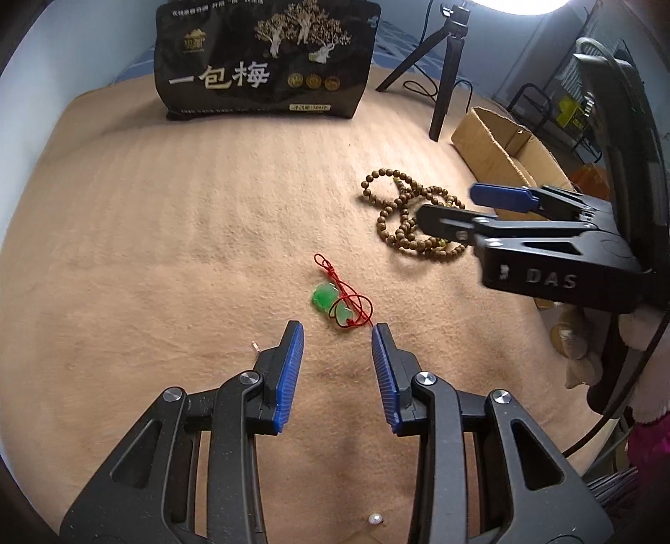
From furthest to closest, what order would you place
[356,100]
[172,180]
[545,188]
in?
[356,100]
[172,180]
[545,188]

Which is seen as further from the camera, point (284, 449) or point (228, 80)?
point (228, 80)

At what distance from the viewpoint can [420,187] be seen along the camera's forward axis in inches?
8.51

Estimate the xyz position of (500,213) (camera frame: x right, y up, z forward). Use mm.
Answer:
(185, 57, 245)

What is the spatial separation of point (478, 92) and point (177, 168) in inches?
87.93

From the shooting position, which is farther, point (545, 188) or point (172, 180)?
point (172, 180)

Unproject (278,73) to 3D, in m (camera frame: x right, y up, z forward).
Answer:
(-0.060, 0.200, 0.212)

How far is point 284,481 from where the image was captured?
11.3cm

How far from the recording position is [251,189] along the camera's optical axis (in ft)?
0.650

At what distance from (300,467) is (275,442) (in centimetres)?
2.2

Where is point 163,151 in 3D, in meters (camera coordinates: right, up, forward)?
(-0.174, 0.113, 0.199)

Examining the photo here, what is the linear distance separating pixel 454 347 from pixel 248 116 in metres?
0.304

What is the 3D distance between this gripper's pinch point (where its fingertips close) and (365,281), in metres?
0.060

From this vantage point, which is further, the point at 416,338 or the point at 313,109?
the point at 313,109

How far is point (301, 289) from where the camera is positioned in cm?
17.0

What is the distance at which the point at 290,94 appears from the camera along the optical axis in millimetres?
233

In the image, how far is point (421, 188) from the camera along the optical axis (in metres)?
0.217

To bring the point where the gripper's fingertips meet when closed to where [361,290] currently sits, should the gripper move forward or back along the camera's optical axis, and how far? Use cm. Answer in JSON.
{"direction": "forward", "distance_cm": 4.8}

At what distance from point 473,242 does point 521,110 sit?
2.574 meters

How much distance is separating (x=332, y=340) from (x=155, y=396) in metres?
0.124

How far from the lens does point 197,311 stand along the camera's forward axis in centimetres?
14.8

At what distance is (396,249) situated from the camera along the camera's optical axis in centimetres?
20.0

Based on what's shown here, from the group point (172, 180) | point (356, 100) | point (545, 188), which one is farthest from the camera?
point (356, 100)

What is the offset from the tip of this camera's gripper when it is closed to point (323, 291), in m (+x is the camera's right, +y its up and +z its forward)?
(-0.008, 0.017, 0.040)

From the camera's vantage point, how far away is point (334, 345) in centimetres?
15.8

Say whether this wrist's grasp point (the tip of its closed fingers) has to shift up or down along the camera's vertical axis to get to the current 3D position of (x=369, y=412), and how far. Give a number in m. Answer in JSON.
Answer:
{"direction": "down", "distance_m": 0.059}

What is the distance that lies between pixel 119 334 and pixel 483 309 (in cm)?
28.2
